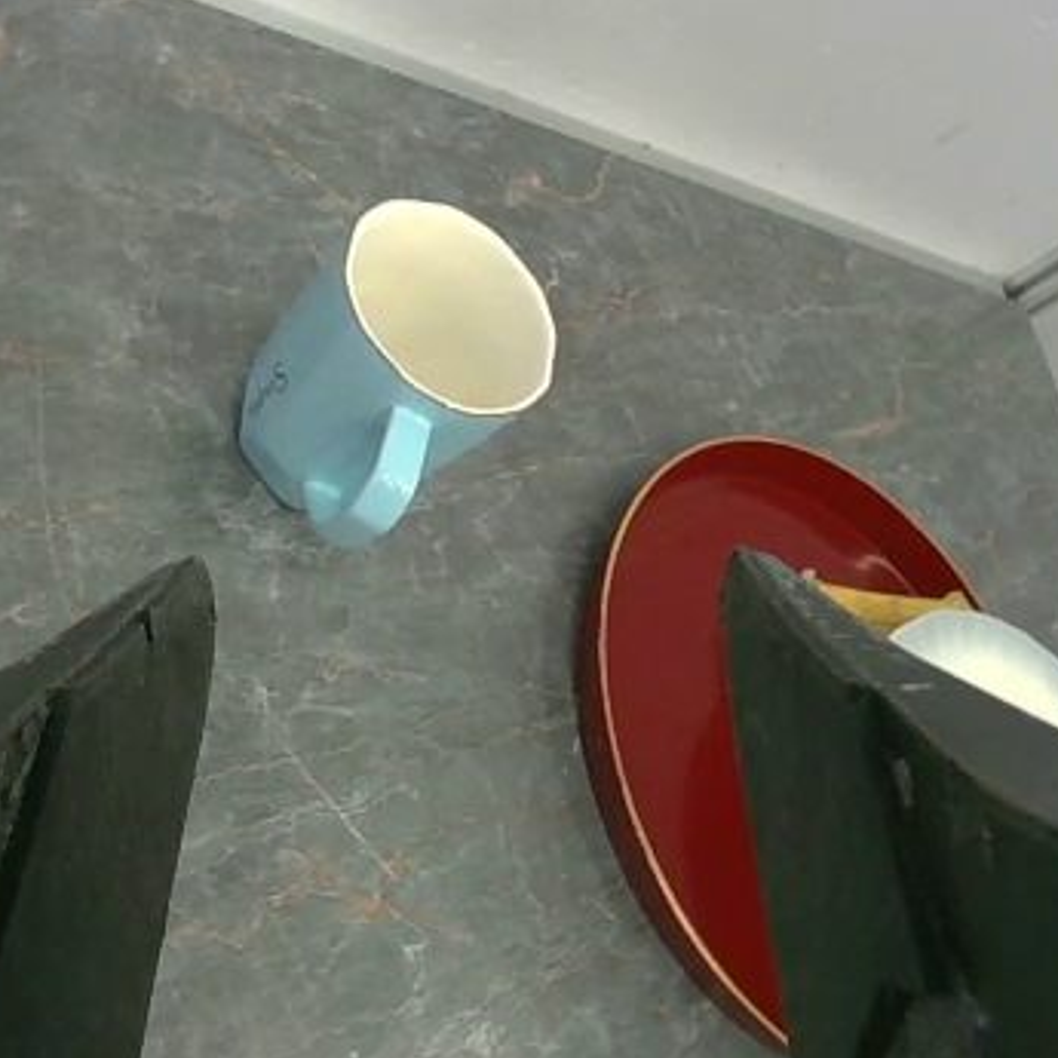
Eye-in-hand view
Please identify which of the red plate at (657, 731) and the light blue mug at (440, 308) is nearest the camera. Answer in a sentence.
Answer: In the depth comparison of the red plate at (657, 731) and the light blue mug at (440, 308), the closer one is the light blue mug.
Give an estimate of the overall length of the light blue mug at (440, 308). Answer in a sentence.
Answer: The span of the light blue mug at (440, 308) along its longest direction is 12.4 cm.
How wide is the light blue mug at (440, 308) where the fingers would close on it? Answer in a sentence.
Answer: The width across the light blue mug at (440, 308) works out to 7.5 cm.
